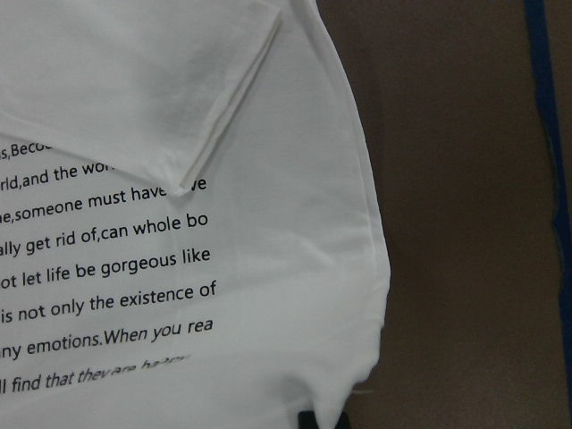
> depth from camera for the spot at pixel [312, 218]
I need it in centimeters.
24.4 centimeters
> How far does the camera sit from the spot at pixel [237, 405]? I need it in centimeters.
21.3 centimeters
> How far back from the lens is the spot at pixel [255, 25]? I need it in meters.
0.247 meters
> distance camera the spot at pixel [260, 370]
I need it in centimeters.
21.9 centimeters
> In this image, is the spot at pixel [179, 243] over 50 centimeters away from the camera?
nope
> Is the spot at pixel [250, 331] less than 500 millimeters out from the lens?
yep
